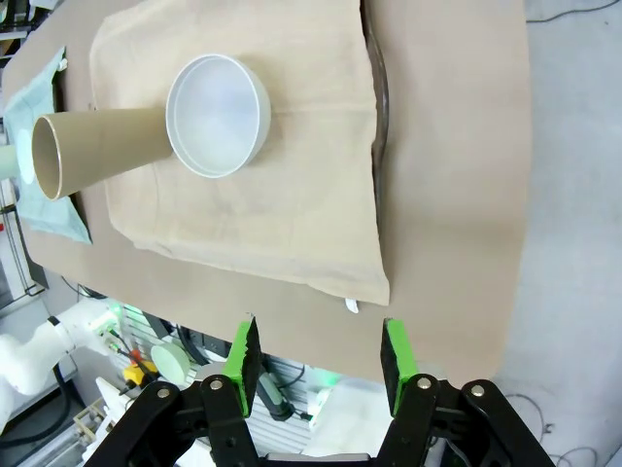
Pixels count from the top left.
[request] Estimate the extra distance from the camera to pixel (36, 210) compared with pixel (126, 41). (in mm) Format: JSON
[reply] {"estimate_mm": 284}
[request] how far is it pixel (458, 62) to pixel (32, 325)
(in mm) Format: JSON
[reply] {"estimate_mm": 4913}
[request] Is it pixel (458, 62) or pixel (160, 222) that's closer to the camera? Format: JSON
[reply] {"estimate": "pixel (458, 62)"}
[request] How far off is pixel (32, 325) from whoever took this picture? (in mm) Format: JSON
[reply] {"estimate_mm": 3342}
